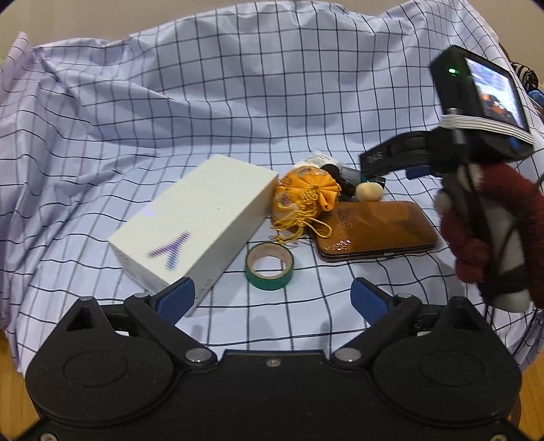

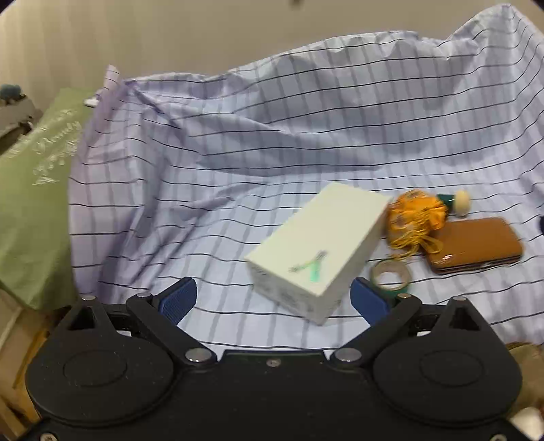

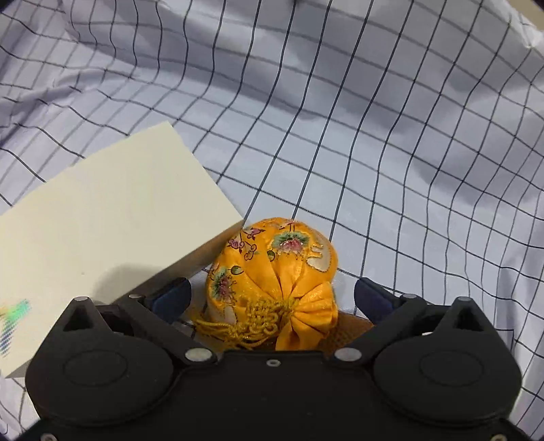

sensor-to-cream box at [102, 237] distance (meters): 0.109
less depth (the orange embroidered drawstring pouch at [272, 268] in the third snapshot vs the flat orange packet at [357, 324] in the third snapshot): orange embroidered drawstring pouch
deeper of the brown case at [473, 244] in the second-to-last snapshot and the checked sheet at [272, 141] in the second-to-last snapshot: checked sheet
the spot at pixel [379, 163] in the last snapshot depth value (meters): 0.256
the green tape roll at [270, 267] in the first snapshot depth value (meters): 0.254
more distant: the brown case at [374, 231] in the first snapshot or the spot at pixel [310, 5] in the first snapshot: spot at pixel [310, 5] in the first snapshot
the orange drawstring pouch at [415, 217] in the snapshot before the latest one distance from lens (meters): 0.260
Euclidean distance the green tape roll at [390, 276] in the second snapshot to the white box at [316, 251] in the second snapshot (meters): 0.098
